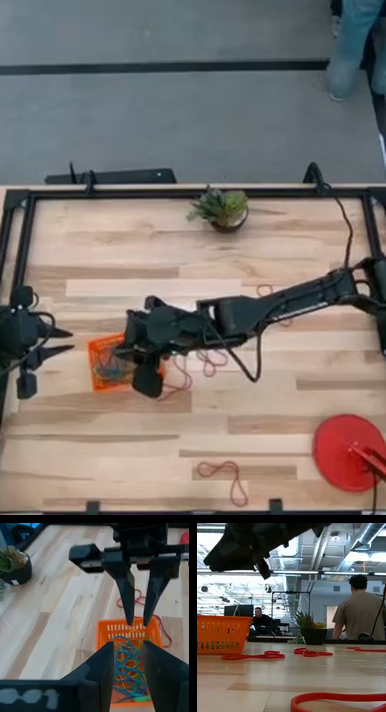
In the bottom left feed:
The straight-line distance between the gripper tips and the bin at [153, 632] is 22.6 centimeters.
